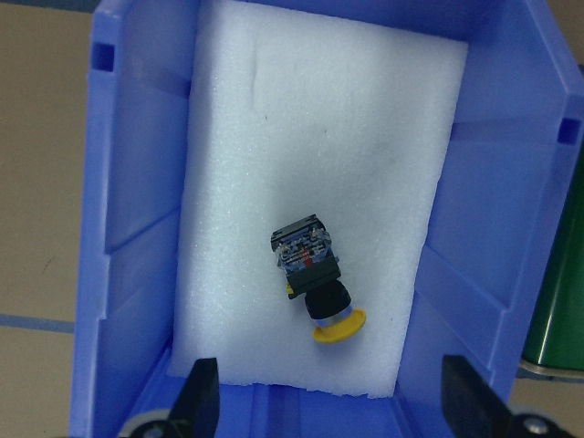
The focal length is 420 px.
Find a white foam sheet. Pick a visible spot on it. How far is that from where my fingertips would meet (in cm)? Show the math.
Where the fingertips would meet: pixel (327, 372), depth ≈ 16.0 cm
White foam sheet: pixel (323, 114), depth ≈ 27.6 cm
Ahead = object depth - fingertip depth = 27.6 - 16.0 = 11.6 cm
Right of the fingertips ≈ 0.6 cm
Down from the fingertips ≈ -12.7 cm
Distance = √(ahead² + right² + down²) = √(11.6² + 0.6² + (-12.7)²) = 17.2 cm
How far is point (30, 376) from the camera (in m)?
0.339
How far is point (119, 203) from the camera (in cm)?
19.1
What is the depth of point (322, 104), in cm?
27.4
